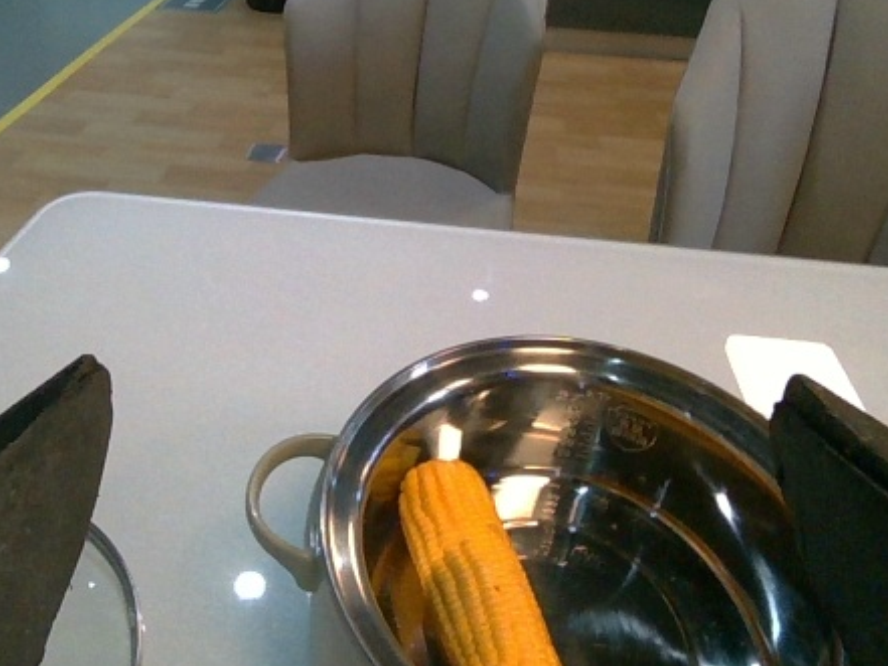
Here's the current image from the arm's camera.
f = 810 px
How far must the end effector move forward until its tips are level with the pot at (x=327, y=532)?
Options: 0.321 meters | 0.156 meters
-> 0.156 meters
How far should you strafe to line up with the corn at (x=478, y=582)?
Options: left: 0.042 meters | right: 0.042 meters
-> right: 0.042 meters
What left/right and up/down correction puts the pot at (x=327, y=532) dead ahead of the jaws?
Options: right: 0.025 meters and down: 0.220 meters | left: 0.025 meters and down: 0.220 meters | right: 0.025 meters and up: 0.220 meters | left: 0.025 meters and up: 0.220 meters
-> left: 0.025 meters and down: 0.220 meters
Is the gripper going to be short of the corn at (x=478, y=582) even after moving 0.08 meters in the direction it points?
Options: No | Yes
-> Yes
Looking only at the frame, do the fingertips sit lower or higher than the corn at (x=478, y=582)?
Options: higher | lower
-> higher
